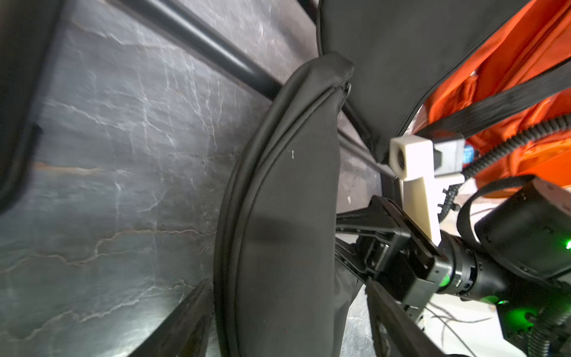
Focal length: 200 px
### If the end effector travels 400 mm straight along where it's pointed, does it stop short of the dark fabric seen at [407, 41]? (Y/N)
N

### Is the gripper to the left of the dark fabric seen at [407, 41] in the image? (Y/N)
Y

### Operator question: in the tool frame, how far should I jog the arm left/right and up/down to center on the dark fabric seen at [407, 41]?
right by 121 mm and up by 112 mm

